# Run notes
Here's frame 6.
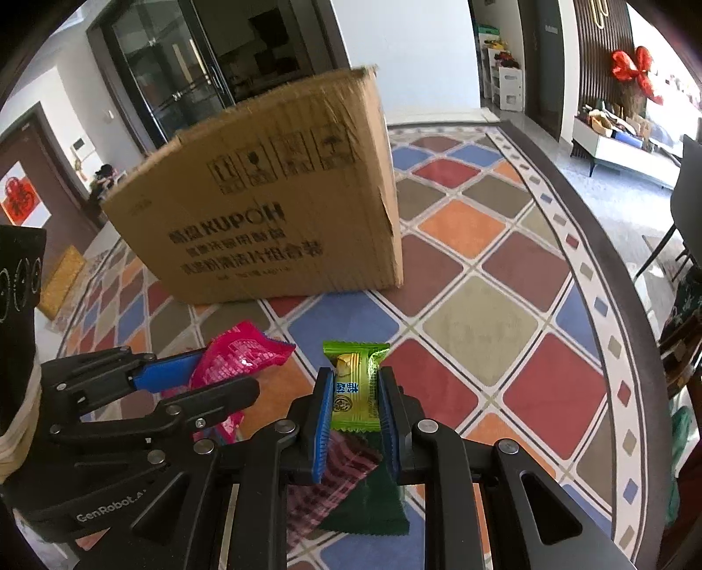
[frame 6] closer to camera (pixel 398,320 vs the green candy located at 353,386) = the green candy located at 353,386
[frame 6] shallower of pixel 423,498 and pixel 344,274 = pixel 423,498
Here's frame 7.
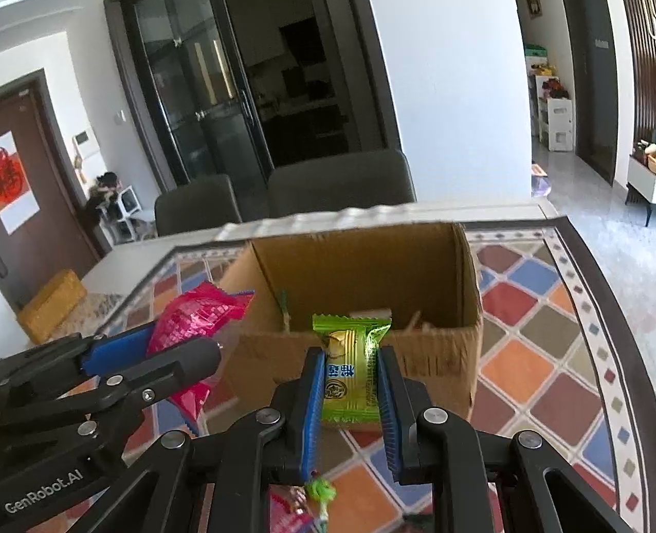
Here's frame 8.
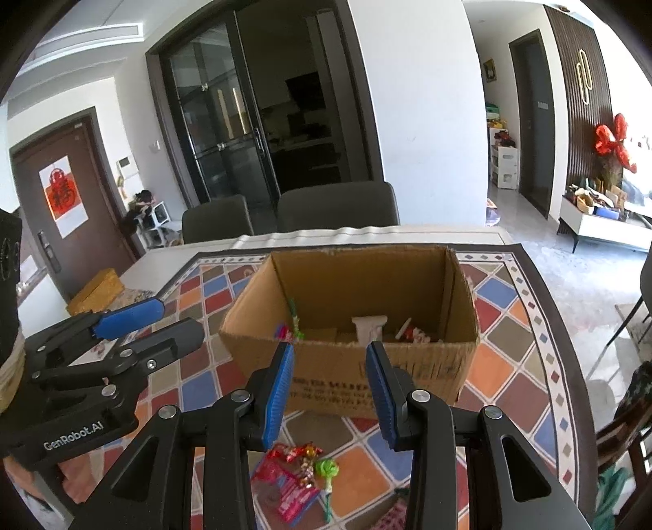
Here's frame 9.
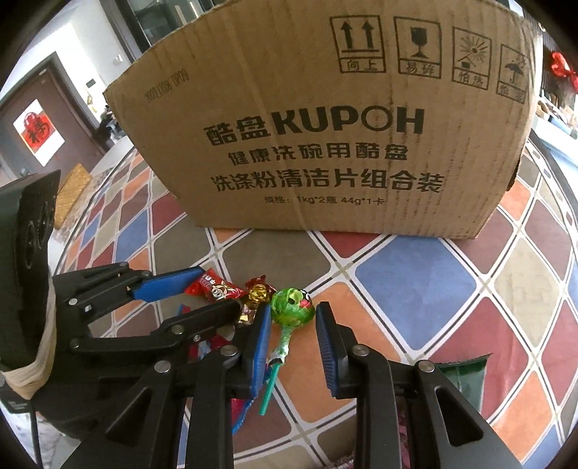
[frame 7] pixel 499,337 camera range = 0.329 m
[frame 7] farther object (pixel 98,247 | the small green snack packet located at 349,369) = pixel 98,247
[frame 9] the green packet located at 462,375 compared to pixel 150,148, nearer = the green packet located at 462,375
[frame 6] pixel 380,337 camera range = 0.189 m
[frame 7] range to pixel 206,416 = 0.348 m
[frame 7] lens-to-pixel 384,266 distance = 0.330 m
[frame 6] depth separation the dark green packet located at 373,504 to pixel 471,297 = 0.073 m
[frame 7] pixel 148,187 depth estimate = 1.894 m
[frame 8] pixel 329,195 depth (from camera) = 0.709 m
